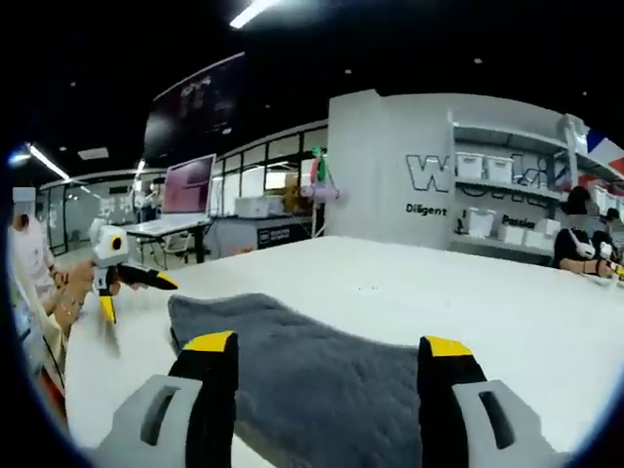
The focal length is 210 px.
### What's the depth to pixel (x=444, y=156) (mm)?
Its depth is about 2081mm.

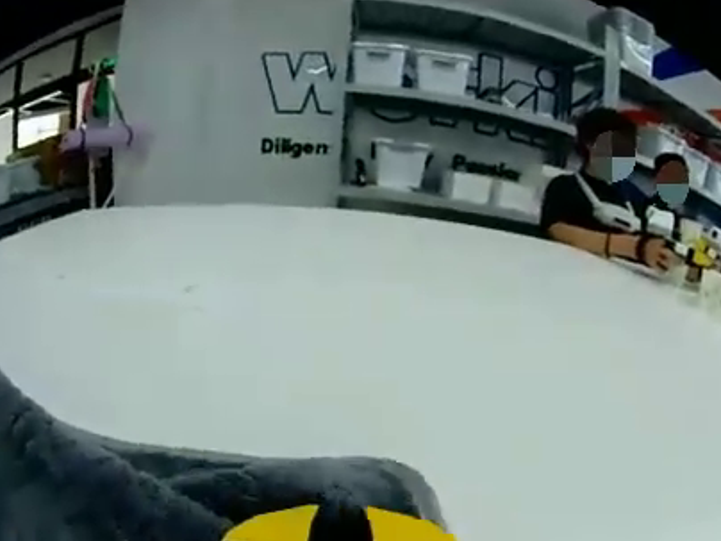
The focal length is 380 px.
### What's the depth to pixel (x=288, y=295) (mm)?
Its depth is about 354mm.

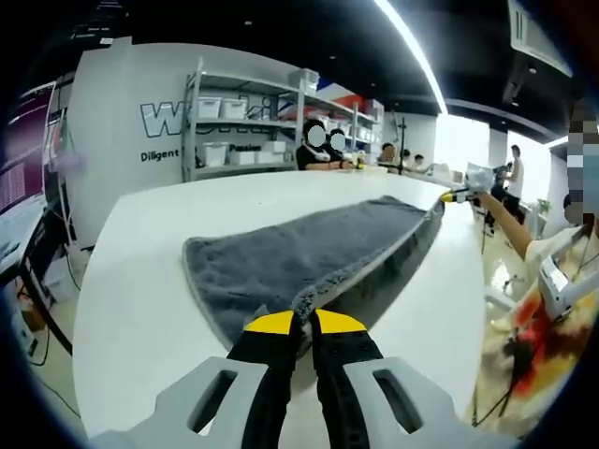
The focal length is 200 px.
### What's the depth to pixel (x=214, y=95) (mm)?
Its depth is about 2125mm.

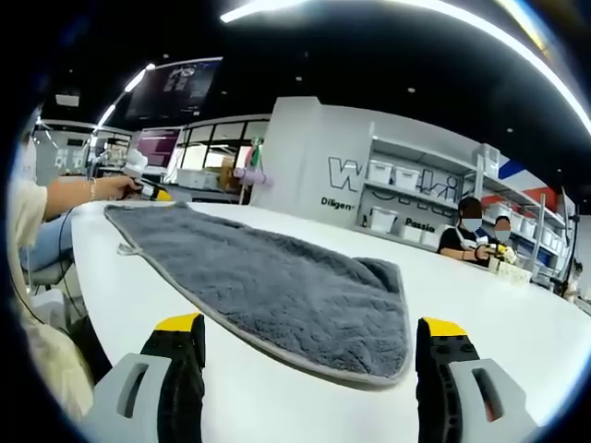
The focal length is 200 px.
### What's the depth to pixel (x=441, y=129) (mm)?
Its depth is about 2264mm.

